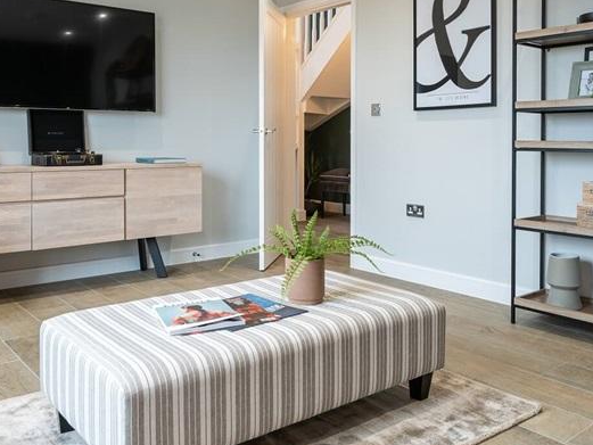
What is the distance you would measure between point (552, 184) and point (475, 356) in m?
1.16

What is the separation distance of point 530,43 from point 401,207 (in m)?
1.45

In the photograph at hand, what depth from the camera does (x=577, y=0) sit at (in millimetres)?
3059

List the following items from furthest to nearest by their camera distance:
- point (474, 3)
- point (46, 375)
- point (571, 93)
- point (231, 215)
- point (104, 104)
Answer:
point (231, 215) > point (104, 104) > point (474, 3) > point (571, 93) > point (46, 375)

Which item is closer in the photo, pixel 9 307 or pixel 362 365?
pixel 362 365

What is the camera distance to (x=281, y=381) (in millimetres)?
1798

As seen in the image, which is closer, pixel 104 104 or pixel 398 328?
pixel 398 328

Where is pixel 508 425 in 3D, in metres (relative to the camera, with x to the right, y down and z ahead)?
(0.70, 0.66, 2.06)

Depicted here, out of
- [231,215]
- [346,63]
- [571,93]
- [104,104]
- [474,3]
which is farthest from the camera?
[346,63]

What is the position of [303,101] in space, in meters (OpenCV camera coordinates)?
(0.08, -1.39, 6.77)

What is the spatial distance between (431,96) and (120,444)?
295 cm

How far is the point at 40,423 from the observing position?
6.85 ft

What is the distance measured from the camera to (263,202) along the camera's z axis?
4284 millimetres

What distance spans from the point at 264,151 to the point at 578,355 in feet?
7.82

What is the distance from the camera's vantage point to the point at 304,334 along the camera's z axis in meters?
1.86

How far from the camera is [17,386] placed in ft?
7.94

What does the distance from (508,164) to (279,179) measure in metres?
1.87

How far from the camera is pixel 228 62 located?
481 centimetres

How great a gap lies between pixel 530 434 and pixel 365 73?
2.87 meters

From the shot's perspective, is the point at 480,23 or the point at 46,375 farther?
the point at 480,23

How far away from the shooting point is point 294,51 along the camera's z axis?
204 inches

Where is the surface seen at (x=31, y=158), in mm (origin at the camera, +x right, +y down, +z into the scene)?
(-1700, -417, 3861)

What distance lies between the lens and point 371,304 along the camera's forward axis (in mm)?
2137
